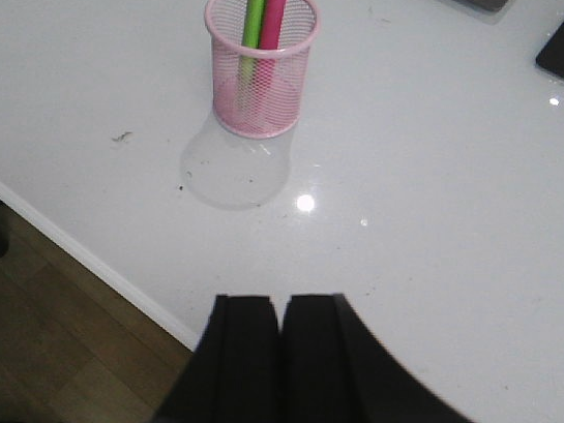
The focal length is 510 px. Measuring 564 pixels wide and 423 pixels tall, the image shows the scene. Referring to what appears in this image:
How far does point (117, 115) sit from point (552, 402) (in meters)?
0.405

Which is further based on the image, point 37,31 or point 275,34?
point 37,31

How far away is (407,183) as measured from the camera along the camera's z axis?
0.441m

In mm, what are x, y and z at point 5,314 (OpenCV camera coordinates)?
(-602, 225, 1115)

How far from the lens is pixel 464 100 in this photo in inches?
19.73

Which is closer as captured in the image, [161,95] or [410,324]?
[410,324]

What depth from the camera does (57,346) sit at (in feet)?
3.574

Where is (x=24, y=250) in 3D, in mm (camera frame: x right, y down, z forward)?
(-604, 92, 1195)

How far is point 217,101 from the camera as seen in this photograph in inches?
17.31

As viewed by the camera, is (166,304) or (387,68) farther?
(387,68)

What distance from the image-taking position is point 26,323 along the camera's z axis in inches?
43.69

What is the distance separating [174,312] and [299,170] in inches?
6.31

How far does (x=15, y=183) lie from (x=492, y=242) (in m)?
0.385

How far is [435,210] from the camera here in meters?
0.428

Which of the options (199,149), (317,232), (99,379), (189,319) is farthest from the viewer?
(99,379)

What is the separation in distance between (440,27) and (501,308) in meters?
0.322

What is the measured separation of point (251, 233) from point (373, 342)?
30.8 centimetres

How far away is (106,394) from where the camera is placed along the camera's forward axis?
1.050m

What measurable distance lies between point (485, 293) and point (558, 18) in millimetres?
378

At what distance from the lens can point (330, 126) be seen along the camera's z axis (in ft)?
1.533

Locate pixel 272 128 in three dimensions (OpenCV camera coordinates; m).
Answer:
(-0.008, -0.073, 0.446)

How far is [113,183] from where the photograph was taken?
41.4cm

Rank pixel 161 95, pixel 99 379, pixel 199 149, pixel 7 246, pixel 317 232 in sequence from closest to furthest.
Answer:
pixel 317 232 → pixel 199 149 → pixel 161 95 → pixel 99 379 → pixel 7 246
